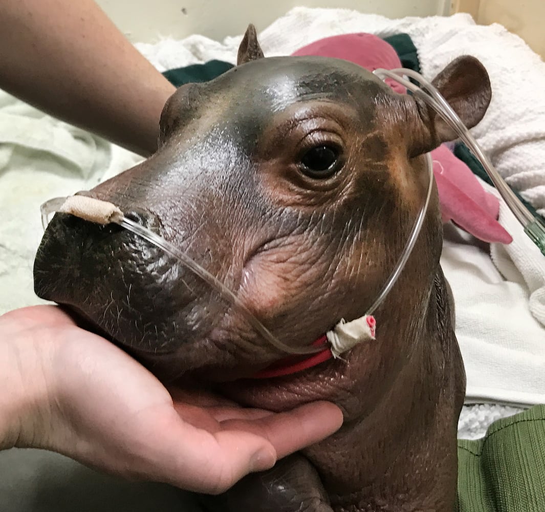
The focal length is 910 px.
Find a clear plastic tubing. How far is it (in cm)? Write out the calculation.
Position in the image: (229, 295)
Edges: (44, 227), (401, 270)
Size in the image = sqrt((401 - 44)^2 + (270 - 227)^2) = 360 px
True size ≈ 20.0 cm
Distance from the camera = focal length * true size / size in the image = 910 * 20.0 / 360 = 50.6 cm
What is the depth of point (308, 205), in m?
0.534
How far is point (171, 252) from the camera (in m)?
0.486
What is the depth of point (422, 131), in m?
0.596
